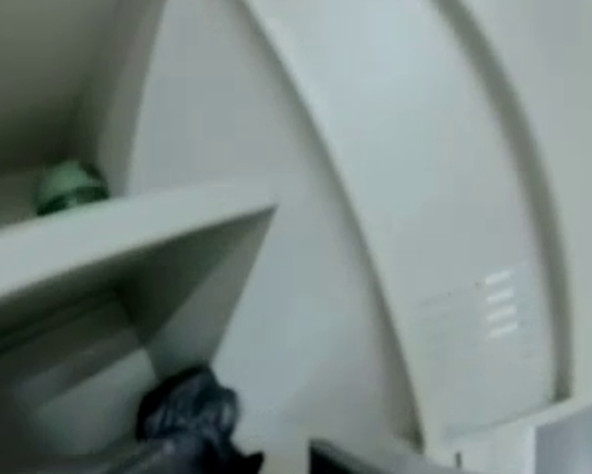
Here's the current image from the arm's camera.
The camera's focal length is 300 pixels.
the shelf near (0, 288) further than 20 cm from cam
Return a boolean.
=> false
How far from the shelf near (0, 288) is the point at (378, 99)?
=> roughly 19.1 cm
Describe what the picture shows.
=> A tilted, slightly blurry view shows pale shelving with a green object on it, a dark crumpled-looking item below, and a pale curved panel with slats to the right.
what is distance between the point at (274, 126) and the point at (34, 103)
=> roughly 27.3 cm
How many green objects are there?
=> There is one green object.
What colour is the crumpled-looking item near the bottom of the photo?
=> It is black or very dark grey.
